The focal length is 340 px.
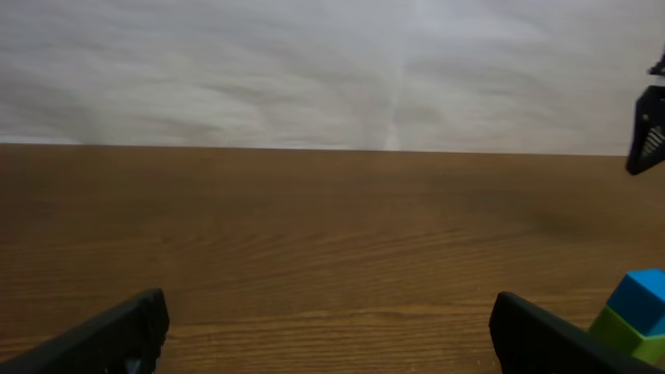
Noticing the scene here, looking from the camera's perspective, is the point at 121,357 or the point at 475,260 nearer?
the point at 121,357

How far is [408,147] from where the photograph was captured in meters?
0.688

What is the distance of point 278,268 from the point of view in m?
0.360

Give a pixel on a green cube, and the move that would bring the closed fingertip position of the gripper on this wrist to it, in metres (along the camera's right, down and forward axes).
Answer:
(621, 335), offset (0.195, 0.061, 0.124)

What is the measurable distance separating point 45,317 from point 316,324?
0.231 meters

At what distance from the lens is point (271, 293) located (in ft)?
1.082

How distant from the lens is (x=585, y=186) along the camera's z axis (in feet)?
2.050

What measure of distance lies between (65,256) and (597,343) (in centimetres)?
42.9

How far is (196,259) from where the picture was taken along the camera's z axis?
0.361 meters

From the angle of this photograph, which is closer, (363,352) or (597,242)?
(363,352)

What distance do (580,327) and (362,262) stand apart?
222 millimetres

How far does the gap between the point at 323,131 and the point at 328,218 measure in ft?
0.789

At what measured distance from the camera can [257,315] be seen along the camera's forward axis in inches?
12.04

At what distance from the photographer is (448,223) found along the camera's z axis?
46.8 centimetres

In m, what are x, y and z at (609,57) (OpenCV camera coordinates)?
(0.561, -0.257, 0.658)

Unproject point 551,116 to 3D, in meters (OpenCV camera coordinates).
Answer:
(0.479, -0.150, 0.707)

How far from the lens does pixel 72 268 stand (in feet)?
1.093

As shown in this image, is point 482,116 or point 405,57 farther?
point 482,116
